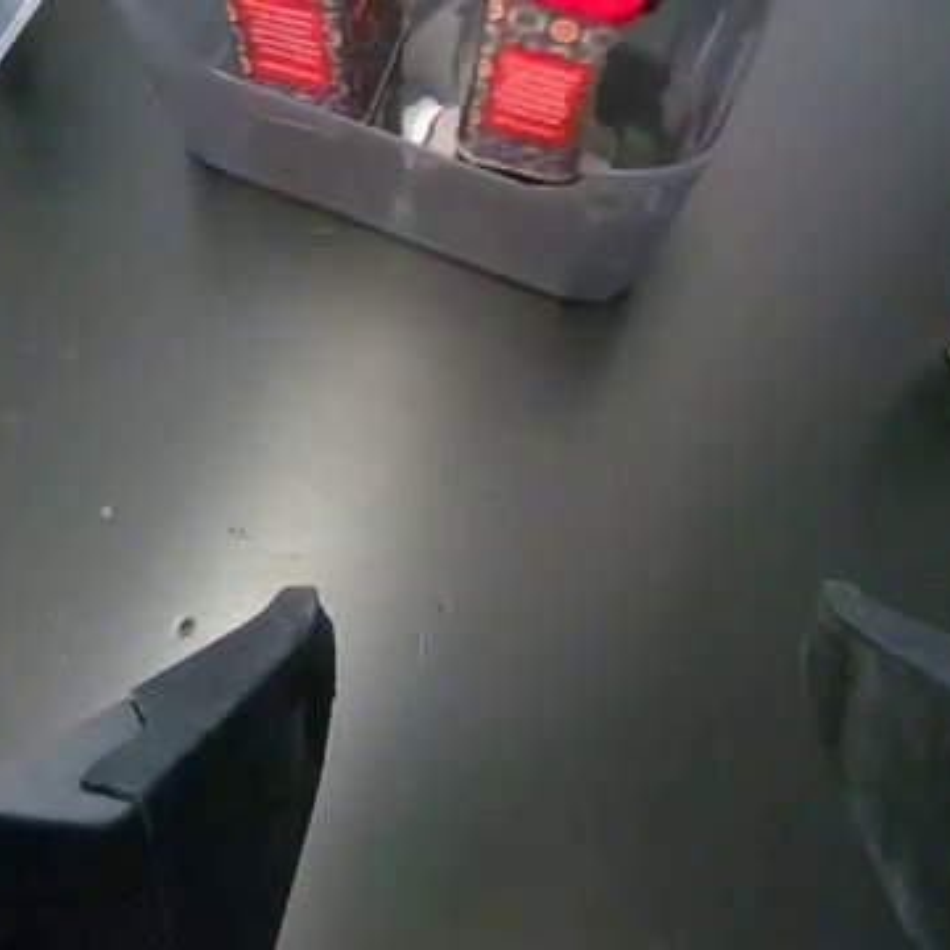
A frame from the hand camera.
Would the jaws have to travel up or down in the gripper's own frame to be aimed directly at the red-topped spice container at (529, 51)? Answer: up
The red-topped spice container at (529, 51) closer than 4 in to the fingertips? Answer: no
